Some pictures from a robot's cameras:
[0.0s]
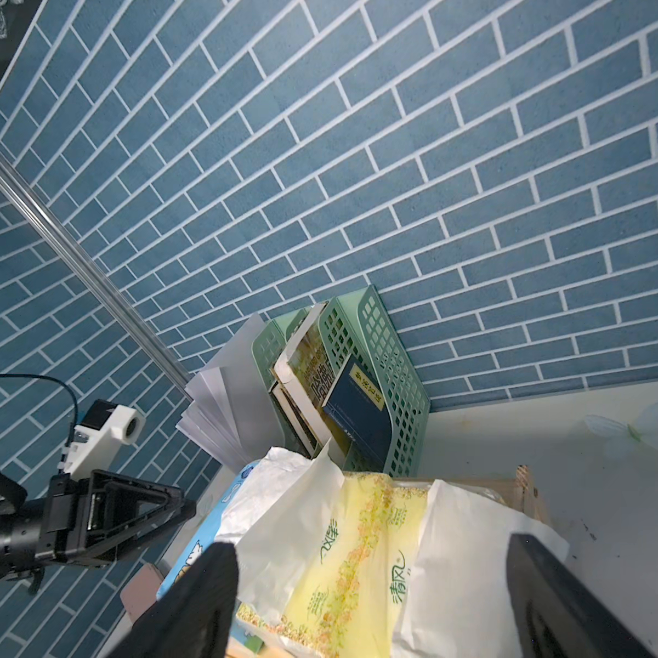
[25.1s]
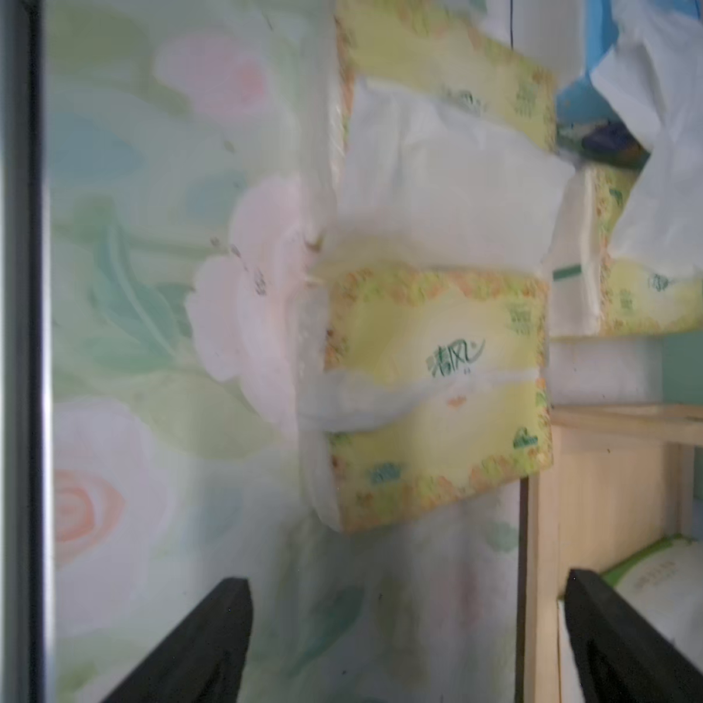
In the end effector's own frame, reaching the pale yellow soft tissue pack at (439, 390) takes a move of two centimetres to the right, zero centimetres up and nine centimetres forward.
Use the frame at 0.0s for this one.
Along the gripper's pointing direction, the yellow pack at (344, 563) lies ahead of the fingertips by eleven centimetres.
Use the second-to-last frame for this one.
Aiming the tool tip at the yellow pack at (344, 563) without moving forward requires one centimetre to the left and sixteen centimetres down.
